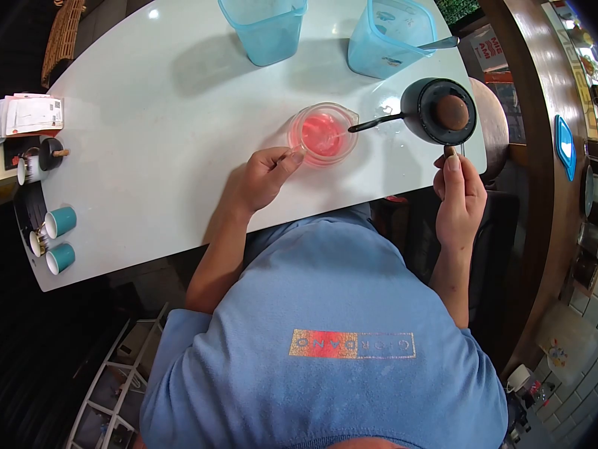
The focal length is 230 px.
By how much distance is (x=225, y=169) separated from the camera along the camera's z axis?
0.369m

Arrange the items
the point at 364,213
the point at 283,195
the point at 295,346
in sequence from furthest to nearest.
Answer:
the point at 364,213 > the point at 283,195 > the point at 295,346

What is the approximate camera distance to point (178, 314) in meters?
0.307

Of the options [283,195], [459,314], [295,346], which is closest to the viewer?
[295,346]

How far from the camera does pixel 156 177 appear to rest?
362 mm

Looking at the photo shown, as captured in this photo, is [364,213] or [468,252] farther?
[364,213]

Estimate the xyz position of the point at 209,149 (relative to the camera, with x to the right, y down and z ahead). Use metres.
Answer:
(-0.152, -0.128, 0.357)

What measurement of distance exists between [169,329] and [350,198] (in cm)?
36.3

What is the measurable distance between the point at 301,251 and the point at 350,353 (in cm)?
16.3

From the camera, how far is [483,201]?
0.644 ft

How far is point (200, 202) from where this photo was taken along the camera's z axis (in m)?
0.379

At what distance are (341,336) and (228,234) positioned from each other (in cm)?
21.9

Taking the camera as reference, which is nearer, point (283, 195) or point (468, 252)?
point (468, 252)

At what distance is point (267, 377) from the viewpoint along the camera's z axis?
14.3cm

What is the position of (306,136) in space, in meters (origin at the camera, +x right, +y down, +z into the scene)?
(0.012, -0.142, 0.354)

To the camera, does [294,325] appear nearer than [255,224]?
Yes

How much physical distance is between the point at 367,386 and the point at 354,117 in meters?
0.299

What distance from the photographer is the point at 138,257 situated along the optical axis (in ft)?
1.320

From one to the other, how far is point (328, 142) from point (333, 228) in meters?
0.143

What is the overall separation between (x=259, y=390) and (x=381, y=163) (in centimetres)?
38.1

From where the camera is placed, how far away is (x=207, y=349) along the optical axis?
0.174 metres

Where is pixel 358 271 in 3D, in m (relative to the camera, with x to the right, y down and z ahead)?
(0.069, 0.054, 0.257)

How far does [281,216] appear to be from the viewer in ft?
1.326
